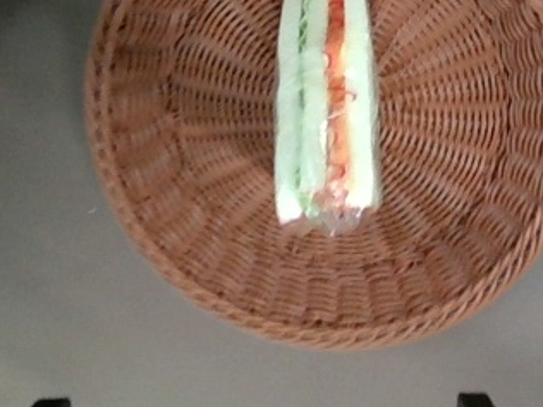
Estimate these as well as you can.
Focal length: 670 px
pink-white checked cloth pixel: pink-white checked cloth not visible
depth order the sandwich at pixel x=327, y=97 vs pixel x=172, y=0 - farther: pixel x=172, y=0
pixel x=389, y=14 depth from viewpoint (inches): 15.7
